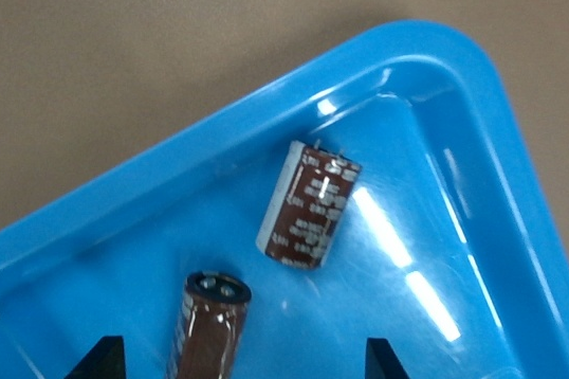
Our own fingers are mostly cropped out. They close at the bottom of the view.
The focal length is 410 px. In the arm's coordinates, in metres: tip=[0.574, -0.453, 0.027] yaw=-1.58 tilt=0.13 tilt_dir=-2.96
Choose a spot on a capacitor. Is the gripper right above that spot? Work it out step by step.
Capacitor: pixel (205, 345)
Spot straight below the gripper: (247, 323)
Error right in the picture ≈ -0.016 m
Error up in the picture ≈ 0.006 m, after correcting for the viewing angle (in raw pixels, the point is below the landing spot)
Picture right, in the arm's axes = (cos(yaw), sin(yaw)) = (cos(-1.58), sin(-1.58)) = (-0.009, -1.000)
Picture up, in the arm's axes = (-sin(yaw), cos(yaw)) = (1.000, -0.009)
Move = error right · picture right + error up · picture up = -0.016 · (-0.009, -1.000) + 0.006 · (1.000, -0.009) = (0.006, 0.016) m
Target = tip + move = (0.574, -0.453) + (0.006, 0.016) = (0.580, -0.437) m
Distance to move = √(0.006² + 0.016²) = 0.017 m
Lined up (within 0.02 m)? 0.017 < 0.02, so yes
